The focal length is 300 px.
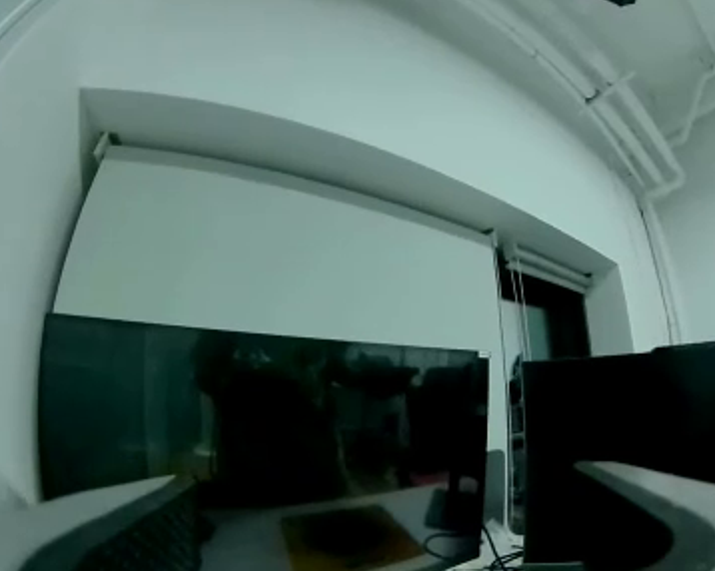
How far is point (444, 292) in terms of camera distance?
0.912 metres

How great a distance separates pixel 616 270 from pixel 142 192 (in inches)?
77.29

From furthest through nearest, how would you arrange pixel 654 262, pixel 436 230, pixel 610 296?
1. pixel 654 262
2. pixel 610 296
3. pixel 436 230

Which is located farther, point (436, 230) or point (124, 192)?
point (436, 230)

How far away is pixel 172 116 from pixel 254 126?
7.95 inches

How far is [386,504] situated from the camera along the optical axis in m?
0.335

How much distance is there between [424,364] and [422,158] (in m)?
0.654

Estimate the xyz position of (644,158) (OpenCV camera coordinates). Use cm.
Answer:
(207.9, -104.3, 165.1)

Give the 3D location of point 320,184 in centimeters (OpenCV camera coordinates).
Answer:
(-10.6, -28.8, 85.7)

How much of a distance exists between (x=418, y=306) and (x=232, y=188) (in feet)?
1.940

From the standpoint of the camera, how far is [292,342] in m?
0.351

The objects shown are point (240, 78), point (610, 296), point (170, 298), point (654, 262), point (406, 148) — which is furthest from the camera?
point (654, 262)

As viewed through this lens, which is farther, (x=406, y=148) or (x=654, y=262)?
(x=654, y=262)

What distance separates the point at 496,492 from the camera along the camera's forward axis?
52.4 centimetres

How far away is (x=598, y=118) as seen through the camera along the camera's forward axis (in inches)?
58.68

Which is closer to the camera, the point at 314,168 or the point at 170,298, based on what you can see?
the point at 170,298

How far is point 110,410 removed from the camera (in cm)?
25.8

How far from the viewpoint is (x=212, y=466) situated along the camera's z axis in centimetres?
28.0

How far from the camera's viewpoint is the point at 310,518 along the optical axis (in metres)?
0.299

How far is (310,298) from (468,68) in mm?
1351

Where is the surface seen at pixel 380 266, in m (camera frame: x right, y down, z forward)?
(0.064, -0.054, 0.845)

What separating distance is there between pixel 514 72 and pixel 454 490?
2.164m

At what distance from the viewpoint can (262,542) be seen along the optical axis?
27.2 centimetres
